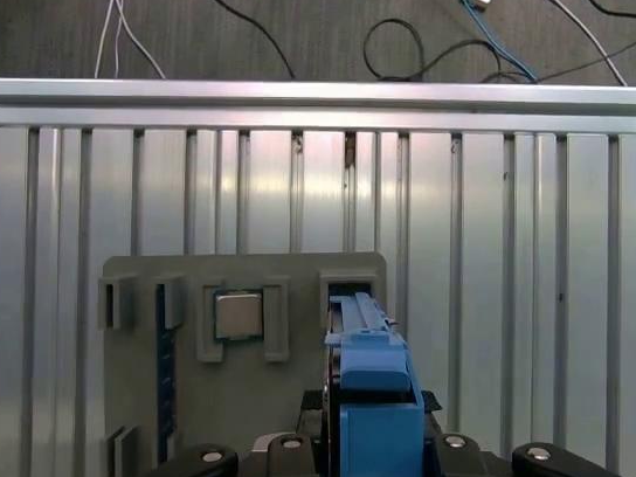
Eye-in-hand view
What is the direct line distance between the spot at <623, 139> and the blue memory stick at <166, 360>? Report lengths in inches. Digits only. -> 14.7
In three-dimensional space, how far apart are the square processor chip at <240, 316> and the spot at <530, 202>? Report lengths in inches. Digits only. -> 9.1
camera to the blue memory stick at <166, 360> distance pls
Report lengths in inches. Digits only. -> 12.9
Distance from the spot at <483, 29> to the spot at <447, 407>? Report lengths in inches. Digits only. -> 44.6
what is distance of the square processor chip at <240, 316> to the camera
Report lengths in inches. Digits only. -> 13.0
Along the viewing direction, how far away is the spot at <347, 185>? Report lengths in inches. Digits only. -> 13.9
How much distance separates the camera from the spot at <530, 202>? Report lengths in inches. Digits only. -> 13.5
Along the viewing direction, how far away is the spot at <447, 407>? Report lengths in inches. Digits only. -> 13.5
